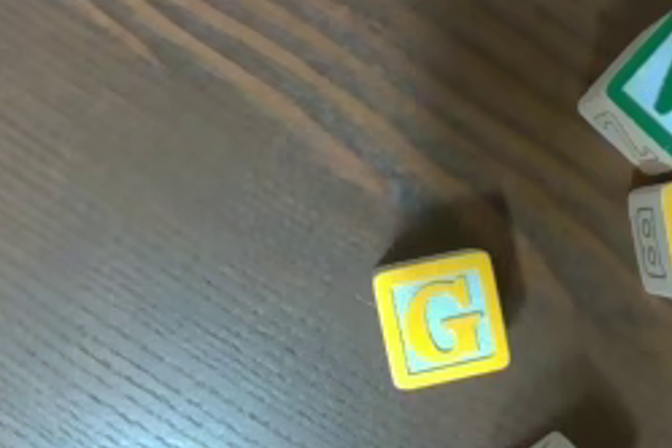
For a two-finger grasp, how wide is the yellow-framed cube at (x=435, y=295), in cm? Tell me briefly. That'd be about 3.0 centimeters.
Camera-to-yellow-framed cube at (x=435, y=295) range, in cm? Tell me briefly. About 21.9 centimeters.
